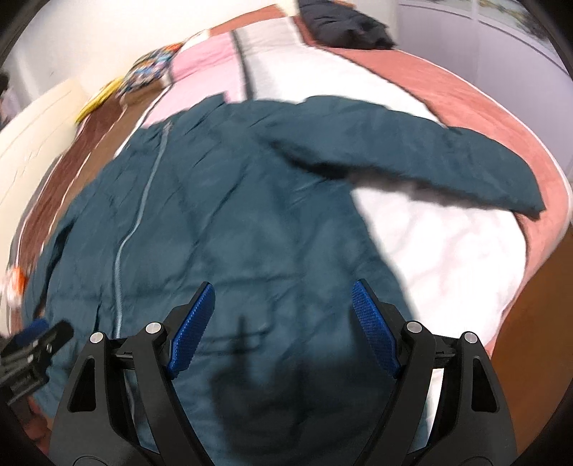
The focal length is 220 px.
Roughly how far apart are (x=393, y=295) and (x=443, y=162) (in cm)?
18.6

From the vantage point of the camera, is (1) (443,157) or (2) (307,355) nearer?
(2) (307,355)

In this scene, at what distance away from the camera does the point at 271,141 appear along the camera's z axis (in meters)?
0.248

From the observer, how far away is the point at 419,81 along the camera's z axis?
0.366 meters

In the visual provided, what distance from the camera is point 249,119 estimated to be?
0.985 ft

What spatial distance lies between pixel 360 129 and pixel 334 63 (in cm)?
46.4

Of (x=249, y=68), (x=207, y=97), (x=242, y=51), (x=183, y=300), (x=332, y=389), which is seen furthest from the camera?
(x=242, y=51)

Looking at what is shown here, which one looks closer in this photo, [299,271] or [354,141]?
[299,271]

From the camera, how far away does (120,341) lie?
0.213ft

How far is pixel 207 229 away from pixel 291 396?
0.165 metres

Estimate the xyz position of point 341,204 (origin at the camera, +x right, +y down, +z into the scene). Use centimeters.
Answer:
(5.4, -3.0, 20.8)

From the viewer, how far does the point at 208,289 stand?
105mm

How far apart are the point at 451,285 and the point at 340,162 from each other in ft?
0.545

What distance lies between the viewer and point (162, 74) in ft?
2.508

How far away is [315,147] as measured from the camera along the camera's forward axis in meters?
0.221

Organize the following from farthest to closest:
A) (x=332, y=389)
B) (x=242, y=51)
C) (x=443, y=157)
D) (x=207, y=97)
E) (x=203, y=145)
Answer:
(x=242, y=51)
(x=207, y=97)
(x=203, y=145)
(x=443, y=157)
(x=332, y=389)

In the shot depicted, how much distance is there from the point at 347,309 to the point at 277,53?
98.8cm

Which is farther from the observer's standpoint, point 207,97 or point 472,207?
point 207,97

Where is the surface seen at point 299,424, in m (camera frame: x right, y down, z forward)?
(0.010, 0.130, 0.112)

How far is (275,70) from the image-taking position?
1.700 feet

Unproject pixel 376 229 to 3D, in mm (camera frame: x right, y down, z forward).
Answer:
(91, -6, 209)

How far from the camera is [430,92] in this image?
331mm
